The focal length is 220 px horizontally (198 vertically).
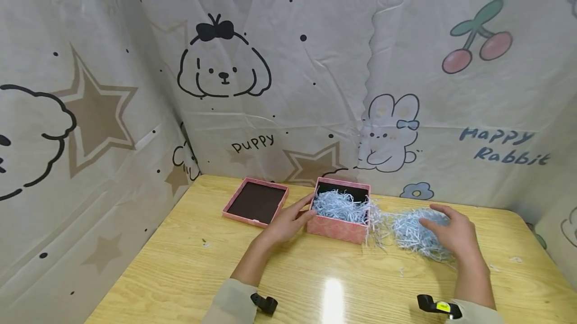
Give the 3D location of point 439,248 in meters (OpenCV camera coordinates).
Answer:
(0.363, 0.231, 0.535)

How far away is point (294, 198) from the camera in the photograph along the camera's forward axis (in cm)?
69.8

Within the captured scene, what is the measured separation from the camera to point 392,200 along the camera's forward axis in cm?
67.4

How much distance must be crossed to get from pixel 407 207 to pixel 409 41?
0.475m

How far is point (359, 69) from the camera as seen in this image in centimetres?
48.6

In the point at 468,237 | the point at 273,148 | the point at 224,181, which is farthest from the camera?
the point at 224,181

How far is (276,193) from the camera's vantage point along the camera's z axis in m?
0.695

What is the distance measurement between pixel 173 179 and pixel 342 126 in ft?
1.695

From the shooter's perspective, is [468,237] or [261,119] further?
[261,119]

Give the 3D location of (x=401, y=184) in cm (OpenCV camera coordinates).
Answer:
(33.7, 7.4, 66.7)

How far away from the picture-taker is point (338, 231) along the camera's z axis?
0.557m

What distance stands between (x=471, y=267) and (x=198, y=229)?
2.045 ft

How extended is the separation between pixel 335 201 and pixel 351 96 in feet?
0.959

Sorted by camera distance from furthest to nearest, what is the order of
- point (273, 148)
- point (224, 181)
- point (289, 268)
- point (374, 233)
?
point (224, 181) > point (273, 148) > point (374, 233) > point (289, 268)

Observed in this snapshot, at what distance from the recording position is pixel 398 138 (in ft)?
1.912

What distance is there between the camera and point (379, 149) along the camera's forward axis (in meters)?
0.610

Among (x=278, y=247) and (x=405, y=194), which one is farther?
(x=405, y=194)

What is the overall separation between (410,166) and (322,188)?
0.259 meters

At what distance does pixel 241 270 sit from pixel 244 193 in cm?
29.5

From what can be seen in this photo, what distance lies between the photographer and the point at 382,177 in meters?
0.663

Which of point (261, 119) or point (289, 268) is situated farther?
point (261, 119)

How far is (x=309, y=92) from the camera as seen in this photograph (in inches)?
21.04

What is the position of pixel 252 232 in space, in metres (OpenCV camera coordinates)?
(-0.101, 0.213, 0.607)
